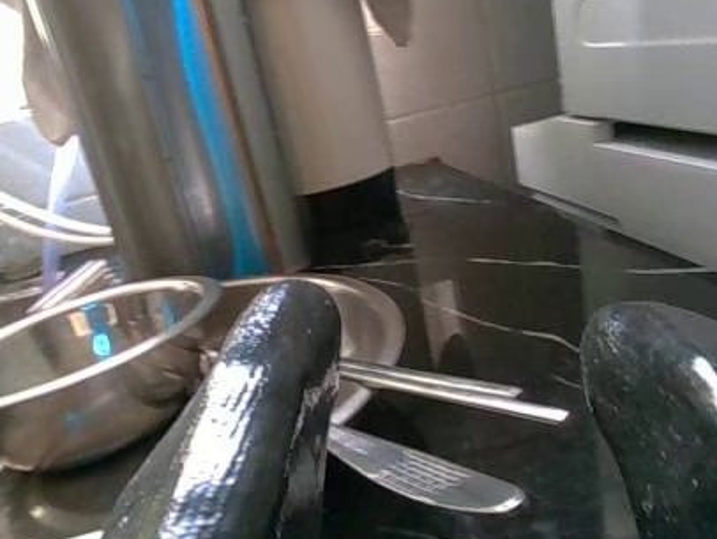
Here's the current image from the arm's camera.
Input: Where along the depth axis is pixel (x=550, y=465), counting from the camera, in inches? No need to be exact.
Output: 8
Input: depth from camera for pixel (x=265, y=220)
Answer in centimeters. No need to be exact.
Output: 41
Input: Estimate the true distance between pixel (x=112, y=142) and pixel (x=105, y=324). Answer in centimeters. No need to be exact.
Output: 12
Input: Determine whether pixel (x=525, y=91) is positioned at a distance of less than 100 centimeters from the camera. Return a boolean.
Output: true
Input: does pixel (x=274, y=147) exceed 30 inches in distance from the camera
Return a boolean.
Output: false
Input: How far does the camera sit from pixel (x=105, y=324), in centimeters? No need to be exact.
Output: 33
